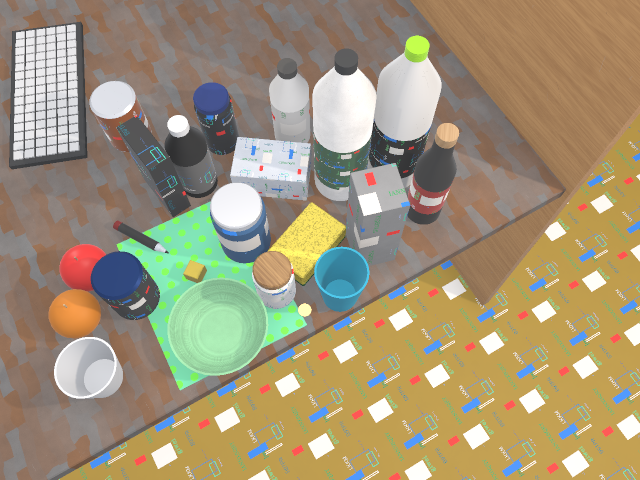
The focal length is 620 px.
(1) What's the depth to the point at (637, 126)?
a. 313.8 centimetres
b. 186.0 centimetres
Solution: b
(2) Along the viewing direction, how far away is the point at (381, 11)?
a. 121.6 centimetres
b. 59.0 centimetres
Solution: a
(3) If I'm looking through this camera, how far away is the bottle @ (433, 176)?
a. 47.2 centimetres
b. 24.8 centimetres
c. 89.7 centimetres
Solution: c
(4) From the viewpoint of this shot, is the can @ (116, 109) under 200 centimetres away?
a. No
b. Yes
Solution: b
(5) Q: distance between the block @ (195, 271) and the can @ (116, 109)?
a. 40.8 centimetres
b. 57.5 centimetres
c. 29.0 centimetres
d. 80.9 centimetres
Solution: c
